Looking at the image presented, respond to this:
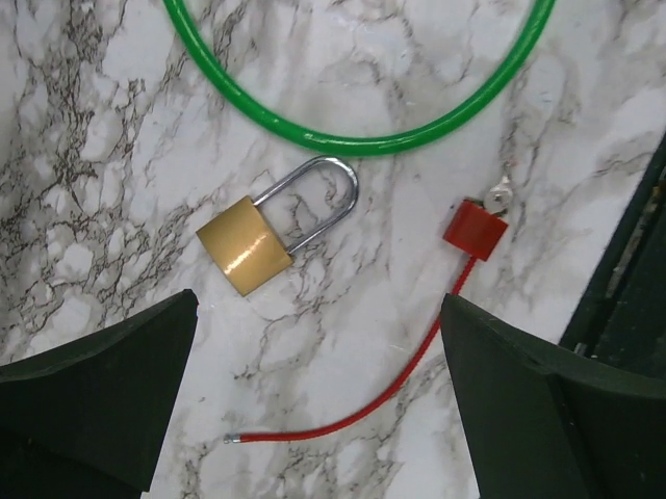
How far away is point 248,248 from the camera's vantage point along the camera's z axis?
0.915ft

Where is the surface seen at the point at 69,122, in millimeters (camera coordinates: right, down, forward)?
(-186, -92, 281)

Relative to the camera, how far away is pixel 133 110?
28.0 centimetres

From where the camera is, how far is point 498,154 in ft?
0.934

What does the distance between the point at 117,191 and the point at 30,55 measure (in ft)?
0.342

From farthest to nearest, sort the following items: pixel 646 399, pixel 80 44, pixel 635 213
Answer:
pixel 635 213
pixel 80 44
pixel 646 399

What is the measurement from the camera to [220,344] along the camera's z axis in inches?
12.14

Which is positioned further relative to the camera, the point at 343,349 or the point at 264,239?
the point at 343,349

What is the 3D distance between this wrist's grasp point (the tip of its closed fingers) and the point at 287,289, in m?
0.155

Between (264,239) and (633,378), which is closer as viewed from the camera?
(633,378)

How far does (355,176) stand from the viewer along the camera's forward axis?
0.284m

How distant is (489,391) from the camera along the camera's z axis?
105mm

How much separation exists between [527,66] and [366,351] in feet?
0.760

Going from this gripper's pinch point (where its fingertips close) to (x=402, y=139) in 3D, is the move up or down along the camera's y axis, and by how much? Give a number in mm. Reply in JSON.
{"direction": "up", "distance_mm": 96}

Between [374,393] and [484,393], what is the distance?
0.219 meters

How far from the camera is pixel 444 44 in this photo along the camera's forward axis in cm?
27.2

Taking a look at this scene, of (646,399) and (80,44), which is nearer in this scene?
(646,399)

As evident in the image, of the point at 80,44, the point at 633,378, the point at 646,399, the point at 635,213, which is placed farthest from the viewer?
the point at 635,213

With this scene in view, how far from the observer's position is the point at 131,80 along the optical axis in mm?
276

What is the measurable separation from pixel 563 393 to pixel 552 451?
0.012m

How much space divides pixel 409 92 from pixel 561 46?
10.7 centimetres

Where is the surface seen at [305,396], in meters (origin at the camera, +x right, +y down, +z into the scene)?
(-0.024, 0.110, 0.316)

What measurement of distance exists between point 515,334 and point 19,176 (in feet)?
1.103

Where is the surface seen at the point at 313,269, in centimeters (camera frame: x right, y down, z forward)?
(-1.6, 1.1, 29.9)

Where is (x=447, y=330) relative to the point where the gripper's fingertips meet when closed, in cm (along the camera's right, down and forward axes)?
(4.6, 0.8, -0.6)

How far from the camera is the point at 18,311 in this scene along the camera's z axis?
0.997ft

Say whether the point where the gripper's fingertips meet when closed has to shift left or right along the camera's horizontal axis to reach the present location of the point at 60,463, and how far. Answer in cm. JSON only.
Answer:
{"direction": "left", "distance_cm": 4.6}
